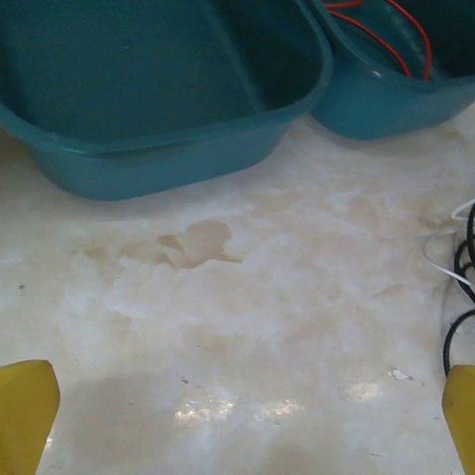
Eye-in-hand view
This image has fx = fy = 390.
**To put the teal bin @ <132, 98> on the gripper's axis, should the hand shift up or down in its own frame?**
Up.

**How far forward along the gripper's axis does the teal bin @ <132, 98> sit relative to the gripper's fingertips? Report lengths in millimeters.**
Roughly 178 millimeters.

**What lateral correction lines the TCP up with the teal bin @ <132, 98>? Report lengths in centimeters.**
Left 7.2 centimeters.

